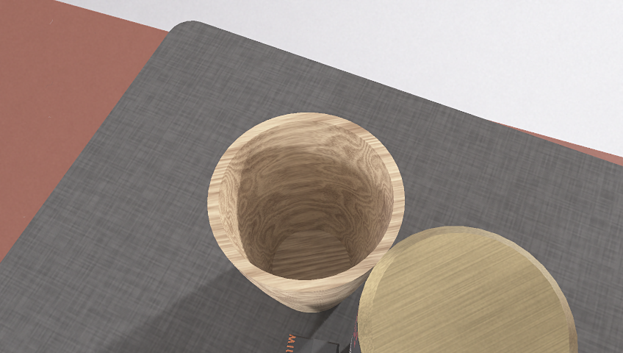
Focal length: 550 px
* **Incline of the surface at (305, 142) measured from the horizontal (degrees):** 83°
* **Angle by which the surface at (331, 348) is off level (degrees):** 1°
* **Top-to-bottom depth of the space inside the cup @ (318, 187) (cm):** 8.8 cm
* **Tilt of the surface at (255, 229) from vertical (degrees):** 10°
